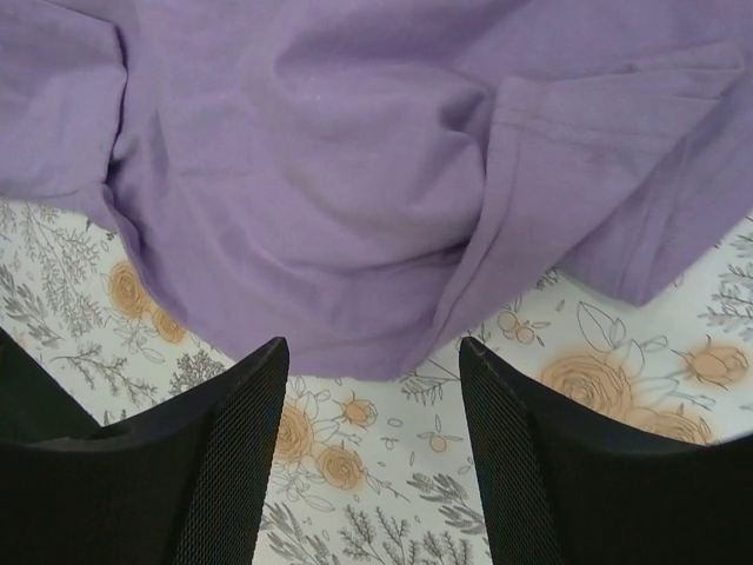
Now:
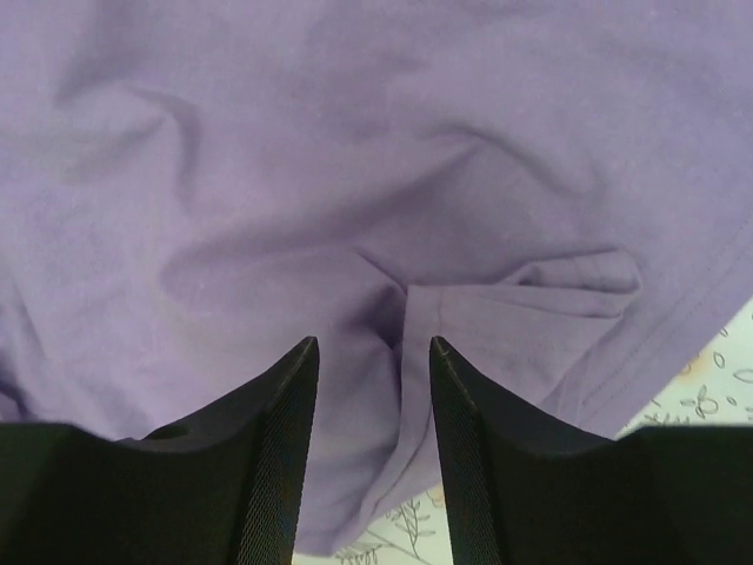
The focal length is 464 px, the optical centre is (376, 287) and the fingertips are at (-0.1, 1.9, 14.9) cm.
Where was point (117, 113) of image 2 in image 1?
out of view
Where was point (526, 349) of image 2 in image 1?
[614, 138]
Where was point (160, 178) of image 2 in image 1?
out of view
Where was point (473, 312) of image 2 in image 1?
[561, 103]
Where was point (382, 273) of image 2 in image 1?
[472, 82]
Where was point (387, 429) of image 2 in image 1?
[466, 217]
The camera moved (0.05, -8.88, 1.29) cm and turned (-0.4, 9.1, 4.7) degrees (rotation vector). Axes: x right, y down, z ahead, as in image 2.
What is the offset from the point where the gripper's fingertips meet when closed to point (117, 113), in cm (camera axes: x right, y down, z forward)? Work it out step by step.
Same point in image 1: out of view, so can't triangulate
Depth by eye ≈ 18.1 cm
Right of the camera ≈ -10.3 cm
Down from the camera ≈ -6.9 cm
From the fingertips = (right, down, depth) − fingertips = (-10.3, -6.9, 18.1) − (-0.1, 1.9, 14.9) = (-10.2, -8.8, 3.2) cm
Between the fingers? no
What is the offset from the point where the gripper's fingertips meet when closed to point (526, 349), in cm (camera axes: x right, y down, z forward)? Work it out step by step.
Same point in image 1: (614, 138)
Lens distortion: small
Corrected for the turn = (614, 138) rotated by (0.4, -9.1, -4.7) degrees = (516, 129)
Shift in y = 129 − 349 = -220 px
Pixels from centre = 129 − 287 = -158 px
Depth = (focal length × move down − pixels from centre × move ahead) / shift = (464 × (-8.88) − (-158) × 1.29) / (-220) = (-4120.32 − (-203.82)) / (-220) = -3916.5 / (-220) = 17.8 cm
Right of the camera = (x − centre x) × depth / focal length = (526 − 376) × 17.8 / 464 = 5.8 cm
Down from the camera = (y − centre y) × depth / focal length = (349 − 287) × 17.8 / 464 = 2.4 cm
From the fingertips = (right, down, depth) − fingertips = (5.8, 2.4, 17.8) − (-0.1, 1.9, 14.9) = (5.9, 0.5, 2.9) cm
Between the fingers? no
